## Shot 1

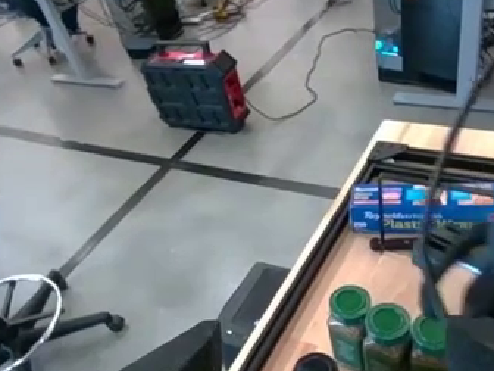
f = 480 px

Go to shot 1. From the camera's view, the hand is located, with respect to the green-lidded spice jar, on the left.
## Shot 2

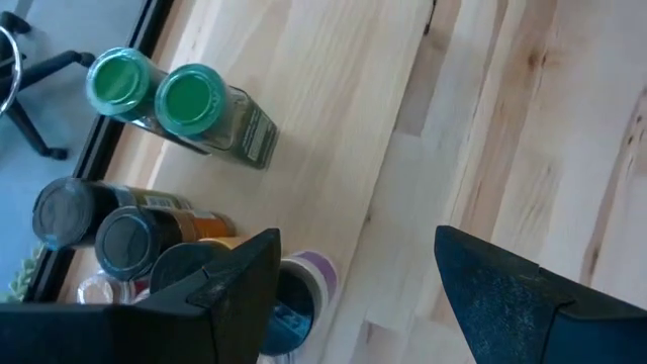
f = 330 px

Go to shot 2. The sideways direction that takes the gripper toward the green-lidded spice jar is left.
